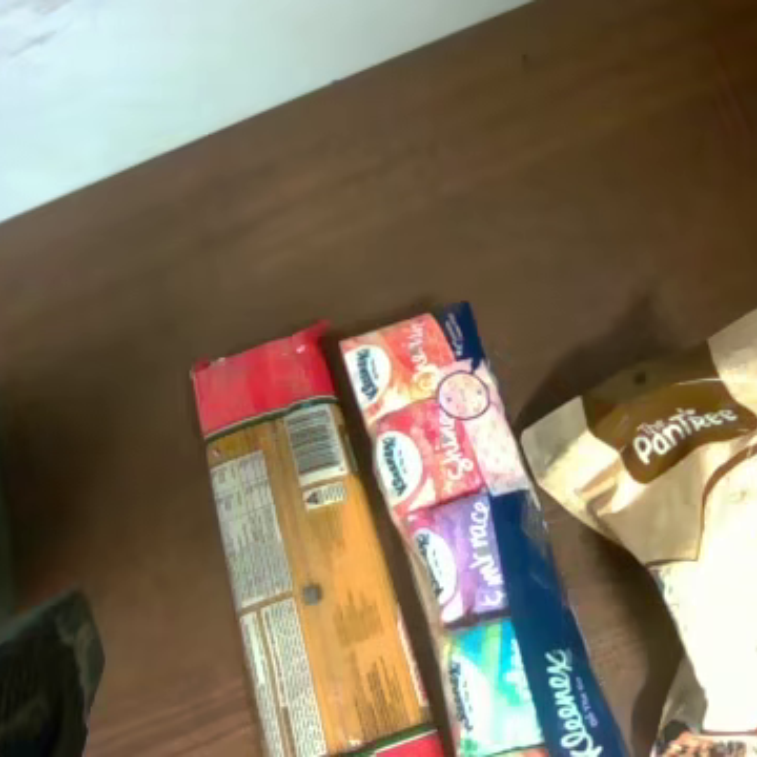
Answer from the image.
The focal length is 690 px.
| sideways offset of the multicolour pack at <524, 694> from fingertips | 4 centimeters to the right |
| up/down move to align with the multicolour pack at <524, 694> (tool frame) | 16 centimeters down |
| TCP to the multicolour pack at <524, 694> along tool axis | 13 centimeters |
